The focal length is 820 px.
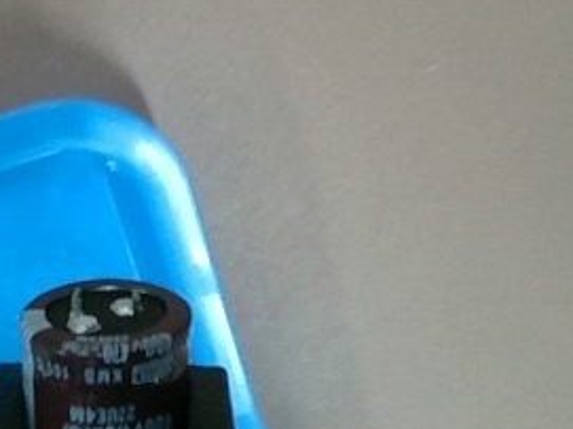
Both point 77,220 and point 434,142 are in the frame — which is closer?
point 77,220

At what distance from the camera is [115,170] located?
24.3 cm

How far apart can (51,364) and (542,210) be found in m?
0.225

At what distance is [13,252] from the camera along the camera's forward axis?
258mm

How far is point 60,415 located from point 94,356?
0.013 meters

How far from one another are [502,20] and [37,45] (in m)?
0.152

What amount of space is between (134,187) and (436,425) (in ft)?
0.550

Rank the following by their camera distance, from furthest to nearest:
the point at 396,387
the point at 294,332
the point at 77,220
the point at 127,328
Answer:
the point at 396,387 → the point at 294,332 → the point at 77,220 → the point at 127,328

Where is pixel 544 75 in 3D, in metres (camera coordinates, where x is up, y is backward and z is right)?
(0.048, -0.291, 0.086)

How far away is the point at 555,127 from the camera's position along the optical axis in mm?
300

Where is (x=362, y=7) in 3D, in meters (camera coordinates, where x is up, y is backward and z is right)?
(0.066, -0.262, 0.024)

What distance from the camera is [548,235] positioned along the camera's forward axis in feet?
1.041

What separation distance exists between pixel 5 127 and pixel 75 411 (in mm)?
107

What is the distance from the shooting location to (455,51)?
27.8 cm

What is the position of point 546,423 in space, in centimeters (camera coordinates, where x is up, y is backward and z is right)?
(-8.2, -35.3, 10.1)

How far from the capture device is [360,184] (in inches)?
11.30

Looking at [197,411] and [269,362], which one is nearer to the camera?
[197,411]

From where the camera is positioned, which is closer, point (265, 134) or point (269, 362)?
point (265, 134)

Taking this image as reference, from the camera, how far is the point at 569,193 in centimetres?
31.3

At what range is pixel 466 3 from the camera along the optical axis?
272 millimetres

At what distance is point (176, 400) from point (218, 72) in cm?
14.0

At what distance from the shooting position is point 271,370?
30.7cm

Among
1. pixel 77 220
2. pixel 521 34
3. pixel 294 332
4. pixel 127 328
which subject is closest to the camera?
pixel 127 328
